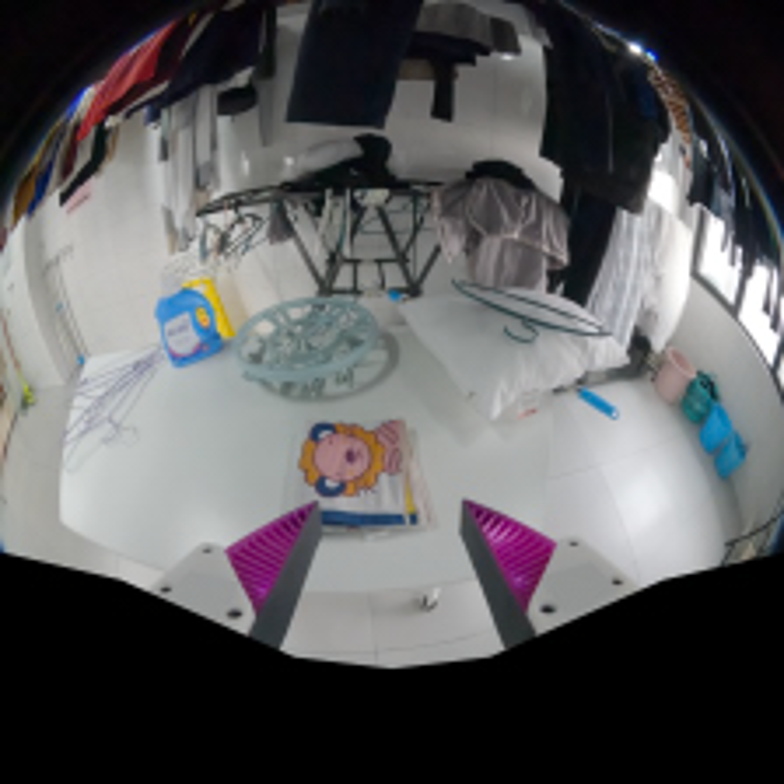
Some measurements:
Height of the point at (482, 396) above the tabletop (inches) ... 2.8
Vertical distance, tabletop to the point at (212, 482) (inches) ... 0.0
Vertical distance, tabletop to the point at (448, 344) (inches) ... 3.7
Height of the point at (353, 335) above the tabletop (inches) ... 1.8
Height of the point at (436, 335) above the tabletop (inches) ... 3.7
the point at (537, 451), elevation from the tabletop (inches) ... 0.0
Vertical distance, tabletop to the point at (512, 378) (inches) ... 4.0
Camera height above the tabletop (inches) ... 16.0
